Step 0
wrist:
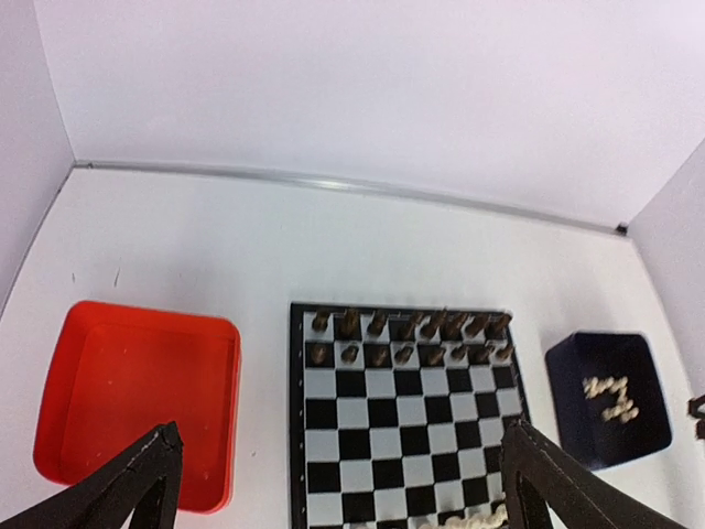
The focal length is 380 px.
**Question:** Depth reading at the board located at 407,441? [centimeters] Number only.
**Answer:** 35

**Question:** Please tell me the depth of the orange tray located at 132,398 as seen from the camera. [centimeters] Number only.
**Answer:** 33

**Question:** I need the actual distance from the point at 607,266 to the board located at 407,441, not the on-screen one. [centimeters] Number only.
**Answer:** 54

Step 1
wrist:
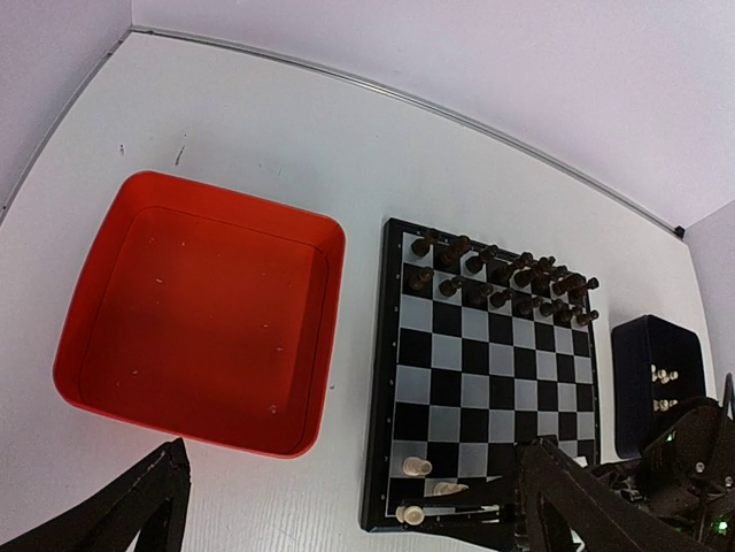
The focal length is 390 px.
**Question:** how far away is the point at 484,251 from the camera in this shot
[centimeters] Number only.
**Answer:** 37

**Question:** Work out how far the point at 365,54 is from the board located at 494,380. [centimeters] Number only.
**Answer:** 43

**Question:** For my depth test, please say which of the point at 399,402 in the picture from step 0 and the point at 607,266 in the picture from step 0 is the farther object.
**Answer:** point at 607,266 in the picture from step 0

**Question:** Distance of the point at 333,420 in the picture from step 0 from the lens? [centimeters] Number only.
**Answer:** 35

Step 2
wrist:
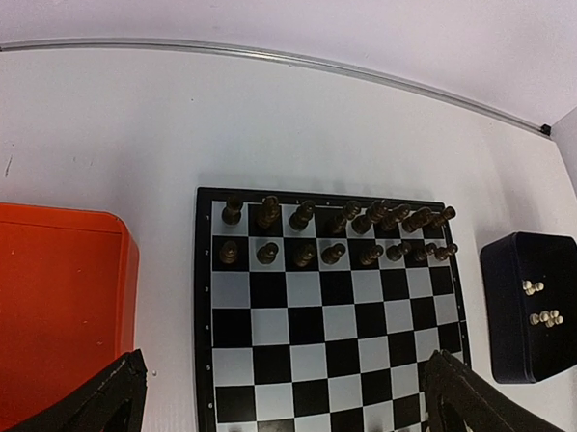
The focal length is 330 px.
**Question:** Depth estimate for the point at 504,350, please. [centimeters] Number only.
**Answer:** 31

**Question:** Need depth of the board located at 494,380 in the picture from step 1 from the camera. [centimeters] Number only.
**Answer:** 34

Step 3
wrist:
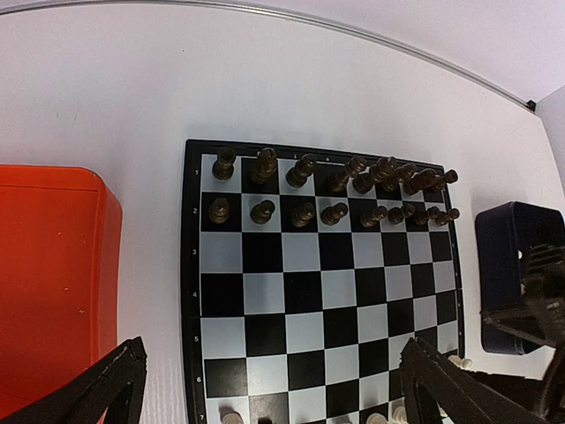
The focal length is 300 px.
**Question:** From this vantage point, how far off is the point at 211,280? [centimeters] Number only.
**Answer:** 22

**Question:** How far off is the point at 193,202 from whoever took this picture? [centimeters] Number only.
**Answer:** 23

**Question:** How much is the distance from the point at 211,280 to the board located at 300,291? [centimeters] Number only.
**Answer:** 7

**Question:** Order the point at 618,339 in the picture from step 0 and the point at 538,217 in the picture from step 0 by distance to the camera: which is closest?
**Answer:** point at 618,339 in the picture from step 0

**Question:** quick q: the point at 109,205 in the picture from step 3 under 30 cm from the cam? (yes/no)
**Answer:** yes

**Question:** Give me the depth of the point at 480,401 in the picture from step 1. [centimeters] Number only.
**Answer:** 33

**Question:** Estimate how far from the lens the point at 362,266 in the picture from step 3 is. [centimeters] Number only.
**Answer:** 25

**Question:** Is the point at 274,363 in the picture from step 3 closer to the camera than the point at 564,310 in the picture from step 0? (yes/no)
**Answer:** yes

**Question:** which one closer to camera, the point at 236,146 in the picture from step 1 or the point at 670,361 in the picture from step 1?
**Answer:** point at 236,146 in the picture from step 1

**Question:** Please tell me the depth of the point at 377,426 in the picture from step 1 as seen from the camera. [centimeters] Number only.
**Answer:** 30

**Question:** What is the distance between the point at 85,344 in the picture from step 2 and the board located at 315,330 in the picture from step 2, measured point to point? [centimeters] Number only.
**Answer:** 20

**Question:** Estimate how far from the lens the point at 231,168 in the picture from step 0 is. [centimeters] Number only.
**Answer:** 56

